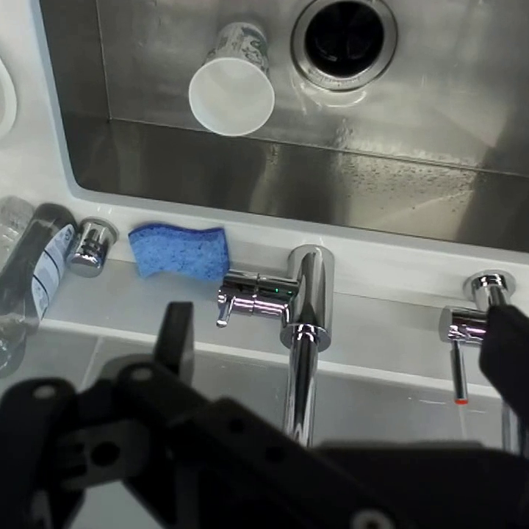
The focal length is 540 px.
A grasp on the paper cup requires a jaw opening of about 81 mm.
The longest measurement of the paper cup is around 124 mm.
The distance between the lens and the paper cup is 554 mm.
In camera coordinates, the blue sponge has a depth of 615 mm.
